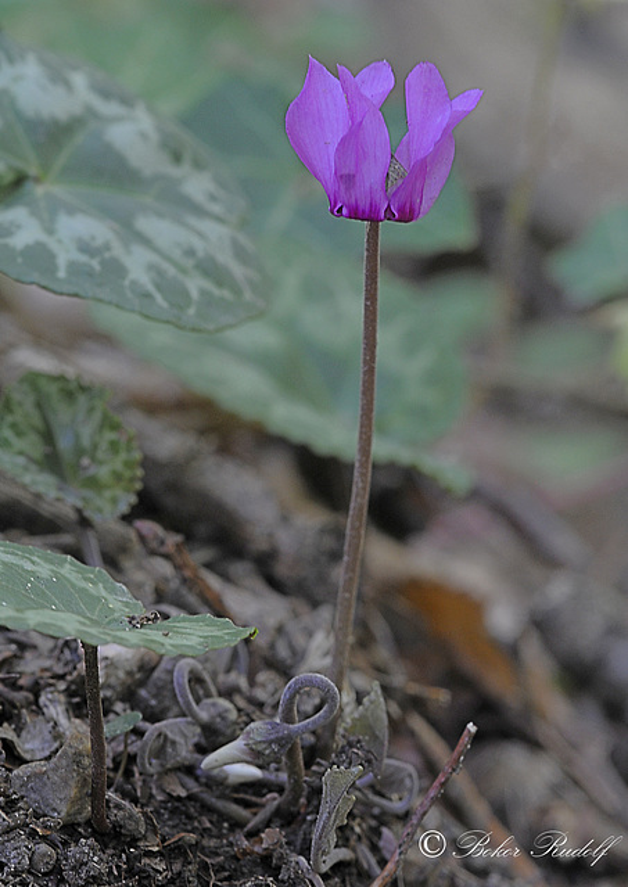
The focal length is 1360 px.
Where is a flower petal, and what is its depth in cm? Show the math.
Location: (318, 122)
Endpoints: (318, 61), (327, 196)
Apparent span = sqrt((327 - 318)**2 + (196 - 61)**2) = 135 px
Real span ~ 2.1 cm
Distance = focal length * real span / apparent span = 1360 * 2.1 / 135 = 21.2 cm
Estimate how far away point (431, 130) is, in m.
0.216
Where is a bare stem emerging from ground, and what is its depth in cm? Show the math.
Location: (359, 471)
Endpoints: (330, 742), (376, 222)
Apparent span = sqrt((376 - 330)**2 + (742 - 222)**2) = 522 px
Real span ~ 9.1 cm
Distance = focal length * real span / apparent span = 1360 * 9.1 / 522 = 23.7 cm
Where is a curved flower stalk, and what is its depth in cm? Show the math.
Location: (369, 197)
Endpoints: (330, 751), (380, 64)
Apparent span = sqrt((380 - 330)**2 + (751 - 64)**2) = 689 px
Real span ~ 11.0 cm
Distance = focal length * real span / apparent span = 1360 * 11.0 / 689 = 21.7 cm
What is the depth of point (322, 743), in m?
0.248
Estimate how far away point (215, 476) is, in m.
0.342
